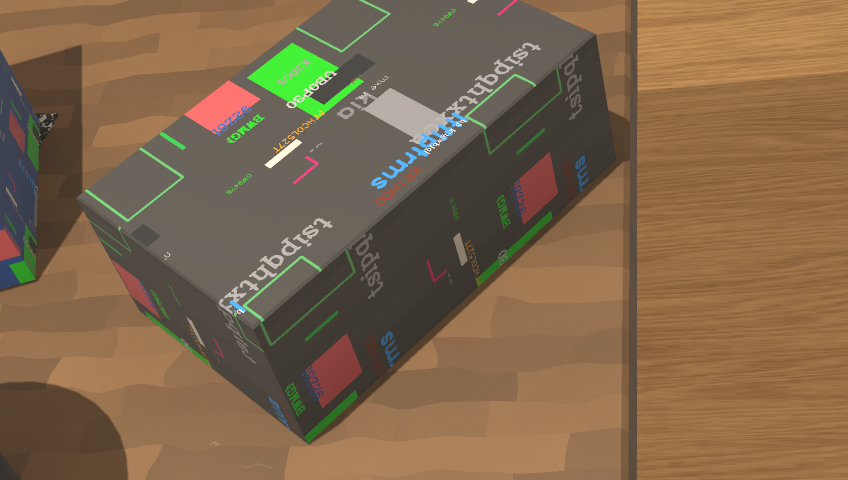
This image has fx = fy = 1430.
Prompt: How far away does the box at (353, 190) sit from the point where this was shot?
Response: 44.3 cm

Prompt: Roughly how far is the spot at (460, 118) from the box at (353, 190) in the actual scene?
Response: 4.3 cm

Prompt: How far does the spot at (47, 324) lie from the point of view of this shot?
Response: 51.9 cm

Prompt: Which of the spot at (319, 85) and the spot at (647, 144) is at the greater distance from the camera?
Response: the spot at (647, 144)

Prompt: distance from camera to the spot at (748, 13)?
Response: 166.0 cm

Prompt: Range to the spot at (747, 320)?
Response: 136.3 cm

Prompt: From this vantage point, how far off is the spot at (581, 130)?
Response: 48.9 cm

